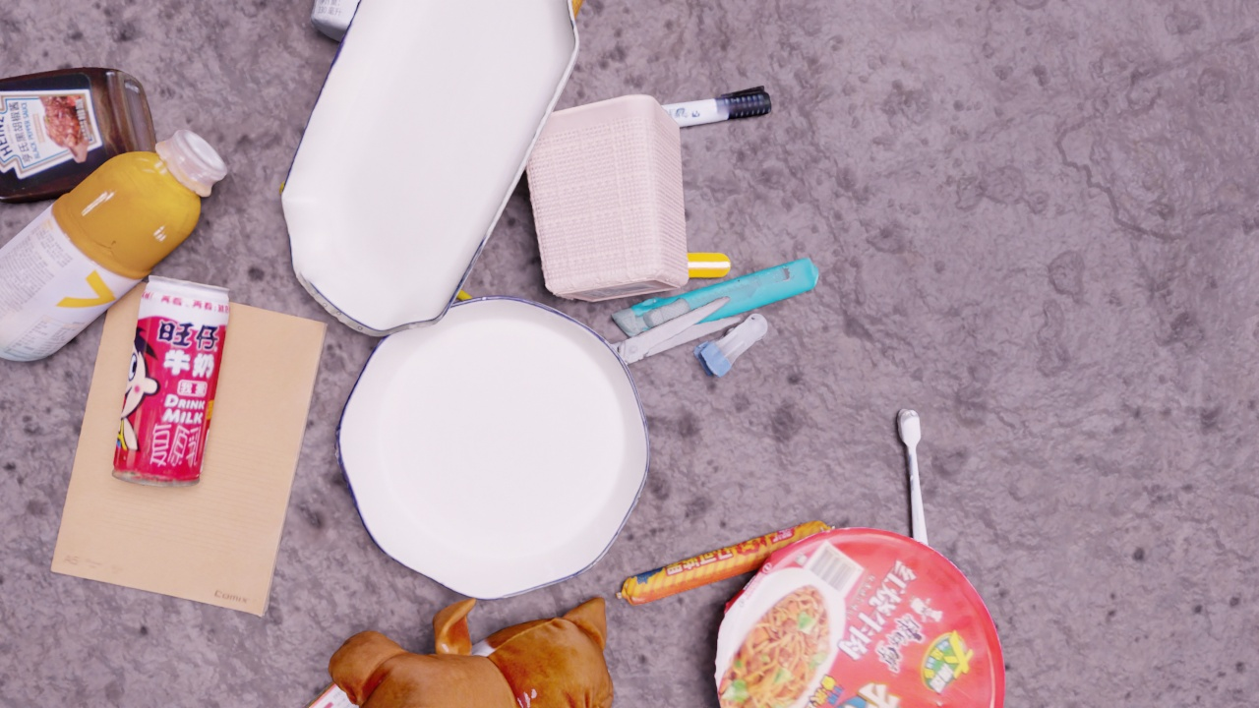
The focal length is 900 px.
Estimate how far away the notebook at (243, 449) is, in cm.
63.0
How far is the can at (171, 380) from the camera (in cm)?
59.6
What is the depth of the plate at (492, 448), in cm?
61.3
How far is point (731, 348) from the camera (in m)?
0.630
